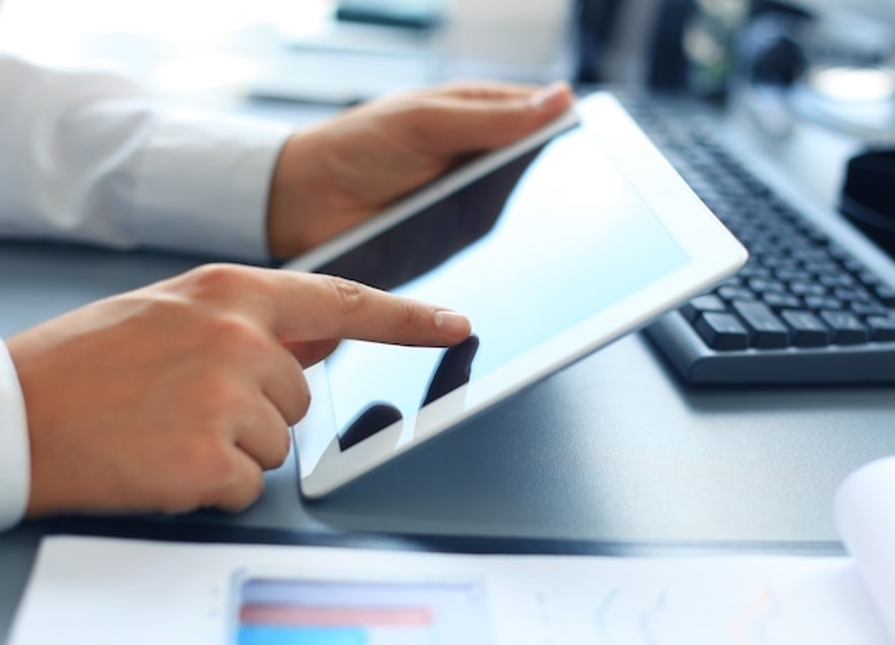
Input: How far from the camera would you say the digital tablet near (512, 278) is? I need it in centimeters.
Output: Approximately 65.4 centimeters
